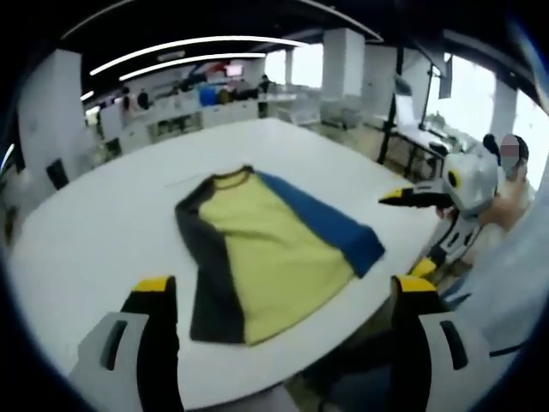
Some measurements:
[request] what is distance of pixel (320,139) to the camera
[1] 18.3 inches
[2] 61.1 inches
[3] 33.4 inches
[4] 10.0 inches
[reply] [3] 33.4 inches
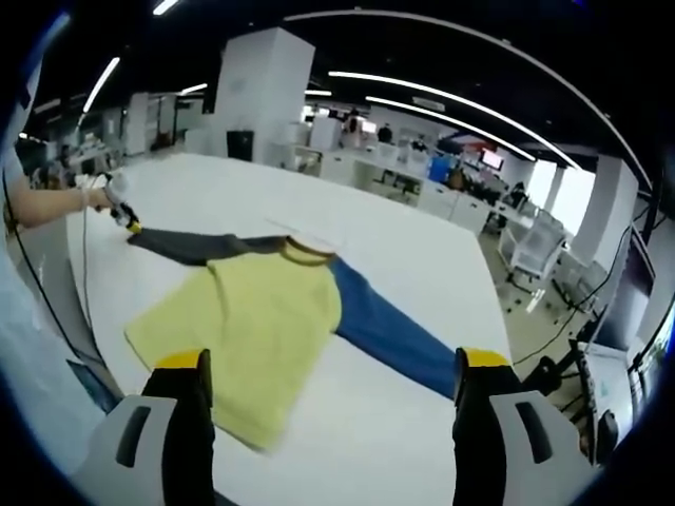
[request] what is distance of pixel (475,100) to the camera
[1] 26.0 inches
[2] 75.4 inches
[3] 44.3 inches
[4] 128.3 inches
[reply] [4] 128.3 inches
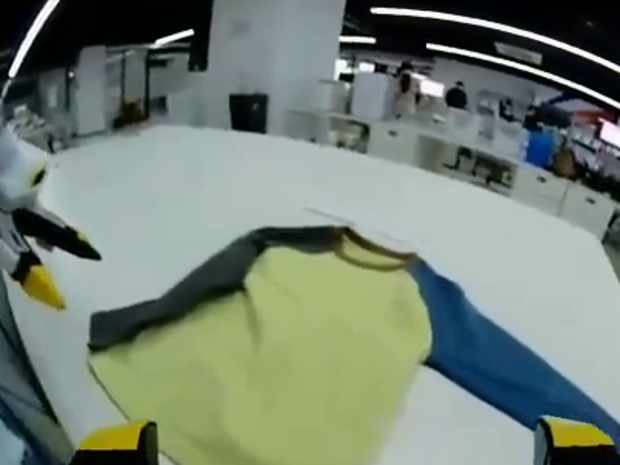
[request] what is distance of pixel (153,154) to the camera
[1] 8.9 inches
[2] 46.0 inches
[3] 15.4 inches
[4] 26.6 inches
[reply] [2] 46.0 inches
